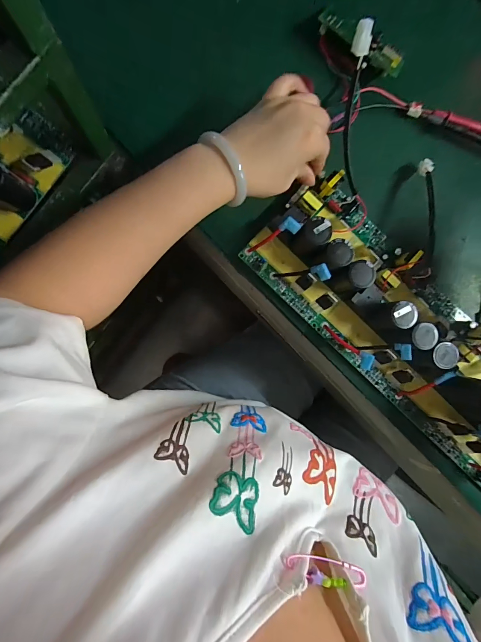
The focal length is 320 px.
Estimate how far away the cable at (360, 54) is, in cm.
30.1
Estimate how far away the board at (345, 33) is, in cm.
35.8
